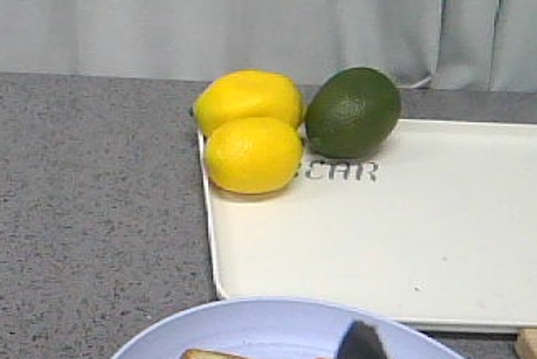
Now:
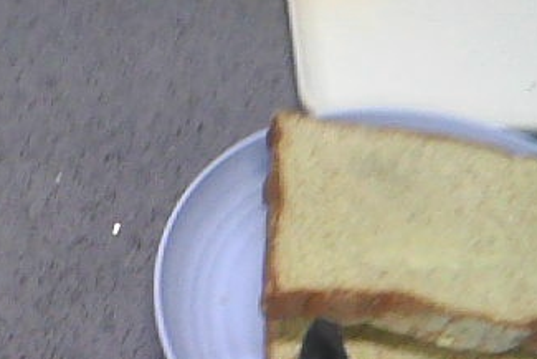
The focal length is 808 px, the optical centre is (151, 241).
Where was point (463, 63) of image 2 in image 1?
[359, 267]
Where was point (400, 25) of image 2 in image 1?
[304, 233]
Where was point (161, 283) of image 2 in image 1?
out of view
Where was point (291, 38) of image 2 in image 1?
[208, 240]
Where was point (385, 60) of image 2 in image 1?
[291, 261]
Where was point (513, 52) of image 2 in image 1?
[401, 259]
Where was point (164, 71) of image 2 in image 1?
[92, 263]
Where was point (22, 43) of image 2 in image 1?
out of view
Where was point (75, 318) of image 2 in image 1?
out of view
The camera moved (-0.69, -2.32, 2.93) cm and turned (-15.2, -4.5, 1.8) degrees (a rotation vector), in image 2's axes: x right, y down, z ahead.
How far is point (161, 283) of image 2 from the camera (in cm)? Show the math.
Match in image 1: out of view, so can't triangulate
Depth by eye ≈ 35.0 cm
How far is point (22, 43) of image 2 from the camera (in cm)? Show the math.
Match in image 1: out of view, so can't triangulate
Depth by eye ≈ 50.6 cm
